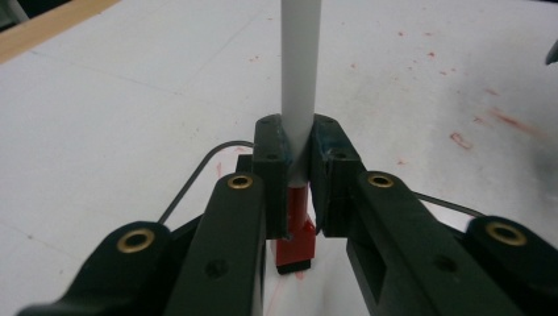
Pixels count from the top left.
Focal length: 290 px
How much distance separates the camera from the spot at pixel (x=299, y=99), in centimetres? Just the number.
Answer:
9.1
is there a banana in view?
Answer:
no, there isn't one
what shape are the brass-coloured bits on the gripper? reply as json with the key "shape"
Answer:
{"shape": "ring"}
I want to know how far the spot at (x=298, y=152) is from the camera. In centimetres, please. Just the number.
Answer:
10.1
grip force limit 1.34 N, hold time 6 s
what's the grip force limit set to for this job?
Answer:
1.34 N
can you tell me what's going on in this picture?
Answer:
a dark gripper has its two fingers closed around an upright white rod, with a red piece with a black end at the bottom of it. behind it is a pale surface with scattered red marks, and a thin dark cable runs behind the fingers.
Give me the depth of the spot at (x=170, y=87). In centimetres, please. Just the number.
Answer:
21.2
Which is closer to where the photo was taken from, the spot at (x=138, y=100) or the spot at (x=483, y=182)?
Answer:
spot at (x=483, y=182)
